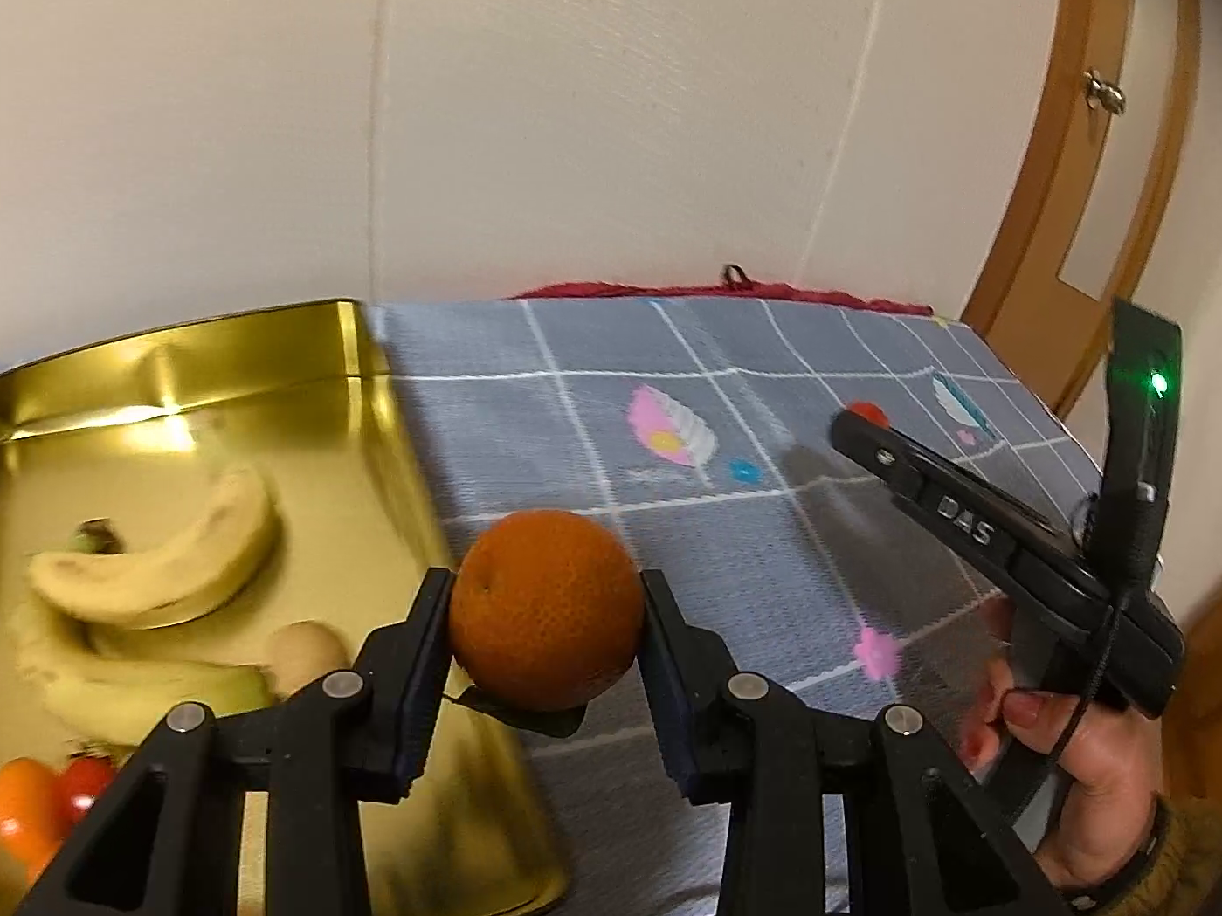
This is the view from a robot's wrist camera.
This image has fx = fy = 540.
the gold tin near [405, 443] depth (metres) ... 0.19
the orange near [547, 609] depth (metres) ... 0.09
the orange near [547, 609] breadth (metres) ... 0.04
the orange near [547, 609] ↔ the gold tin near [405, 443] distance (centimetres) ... 11
